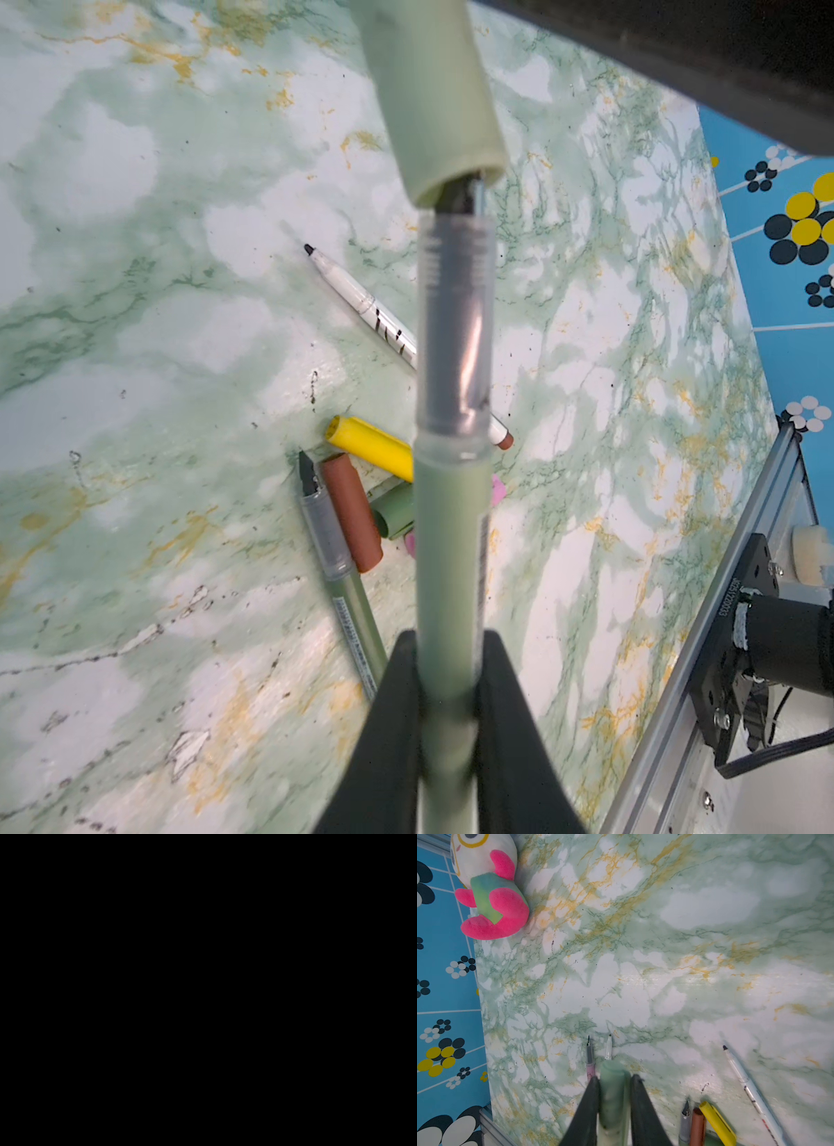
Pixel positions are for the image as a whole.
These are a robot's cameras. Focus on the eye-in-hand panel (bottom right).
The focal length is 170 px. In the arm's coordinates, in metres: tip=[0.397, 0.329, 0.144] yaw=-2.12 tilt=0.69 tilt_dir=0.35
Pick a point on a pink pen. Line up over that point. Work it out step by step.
Pink pen: pixel (590, 1059)
Where the gripper would land: (611, 1084)
Gap right in the image ≈ -0.119 m
Gap up in the image ≈ -0.067 m (measured in the arm's xy plane; from this camera angle, the point appears above the landing spot)
Image right, in the arm's axes = (cos(yaw), sin(yaw)) = (cos(-2.12), sin(-2.12)) = (-0.522, -0.853)
Image up, in the arm's axes = (-sin(yaw), cos(yaw)) = (0.853, -0.522)
Move = gap right × image right + gap up × image up = -0.119 × (-0.522, -0.853) + (-0.067) × (0.853, -0.522) = (0.005, 0.136) m
Goal = tip + move = (0.397, 0.329) + (0.005, 0.136) = (0.402, 0.465) m
Length of the move = √(0.005² + 0.136²) = 0.136 m
Lined up already (within 0.02 m)? 0.136 ≥ 0.02, so no
